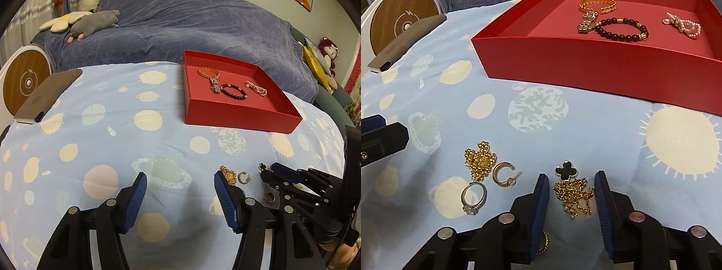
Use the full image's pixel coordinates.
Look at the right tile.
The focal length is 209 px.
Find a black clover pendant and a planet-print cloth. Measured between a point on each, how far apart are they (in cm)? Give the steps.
Black clover pendant: at (573, 191), depth ≈ 12.3 cm
Planet-print cloth: at (685, 176), depth ≈ 11.9 cm
Gap across the image ≈ 7.4 cm
Depth gap = 12.3 - 11.9 = 0.4 cm
Straight-line distance = √(gap across the image² + depth gap²) = √(7.4² + 0.4²) = 7.4 cm
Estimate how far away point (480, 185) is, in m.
0.131
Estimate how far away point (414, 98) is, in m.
0.205
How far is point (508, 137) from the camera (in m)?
0.154
